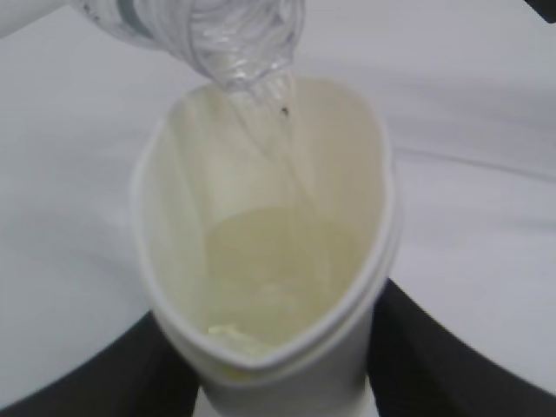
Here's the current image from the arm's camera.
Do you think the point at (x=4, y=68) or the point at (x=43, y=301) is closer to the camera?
the point at (x=43, y=301)
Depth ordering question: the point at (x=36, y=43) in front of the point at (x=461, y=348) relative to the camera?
no
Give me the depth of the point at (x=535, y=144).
29.4 centimetres
